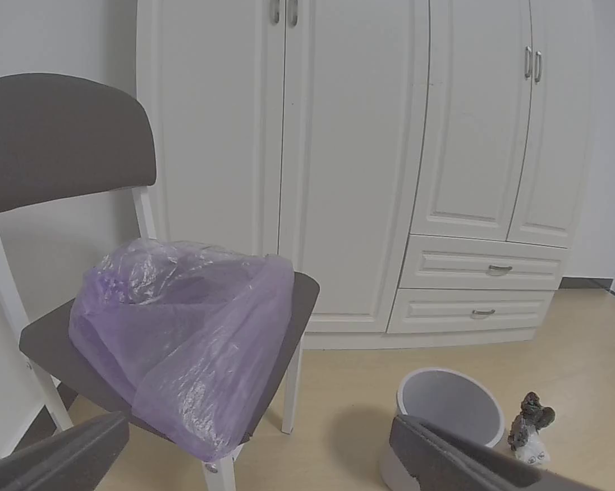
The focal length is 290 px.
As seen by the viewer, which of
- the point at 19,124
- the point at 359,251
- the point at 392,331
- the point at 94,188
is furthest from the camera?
the point at 392,331

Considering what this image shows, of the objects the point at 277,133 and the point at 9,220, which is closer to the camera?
the point at 9,220

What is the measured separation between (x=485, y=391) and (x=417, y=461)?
634mm

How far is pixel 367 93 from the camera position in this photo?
747 millimetres

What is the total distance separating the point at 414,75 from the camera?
74.3cm

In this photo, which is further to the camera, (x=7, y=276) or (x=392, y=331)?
(x=392, y=331)

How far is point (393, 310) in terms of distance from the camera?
97.8 centimetres

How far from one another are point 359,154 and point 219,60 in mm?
444

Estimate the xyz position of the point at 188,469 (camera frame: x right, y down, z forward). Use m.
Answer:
(-0.256, 0.508, 0.505)

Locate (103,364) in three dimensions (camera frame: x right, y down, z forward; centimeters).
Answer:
(-19.3, 11.2, 22.0)

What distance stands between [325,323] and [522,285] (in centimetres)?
79.7

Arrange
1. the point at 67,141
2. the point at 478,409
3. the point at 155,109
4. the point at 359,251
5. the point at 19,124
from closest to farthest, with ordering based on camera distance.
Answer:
the point at 19,124
the point at 67,141
the point at 478,409
the point at 155,109
the point at 359,251

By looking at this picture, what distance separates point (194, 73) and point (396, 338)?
1062 mm

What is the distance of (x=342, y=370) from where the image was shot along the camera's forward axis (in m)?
0.912

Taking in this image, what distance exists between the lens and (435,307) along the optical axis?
0.998 meters

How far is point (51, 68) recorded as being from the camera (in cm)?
51.8

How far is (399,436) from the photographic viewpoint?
0.086m

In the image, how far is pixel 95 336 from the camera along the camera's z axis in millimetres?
241

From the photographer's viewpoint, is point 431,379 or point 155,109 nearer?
point 431,379

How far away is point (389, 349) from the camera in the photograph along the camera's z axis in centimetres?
104.2

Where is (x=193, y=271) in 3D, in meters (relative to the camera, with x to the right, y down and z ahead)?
(-0.178, 0.038, 0.431)

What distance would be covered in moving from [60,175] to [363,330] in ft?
3.135

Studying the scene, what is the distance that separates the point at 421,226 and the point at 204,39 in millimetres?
806
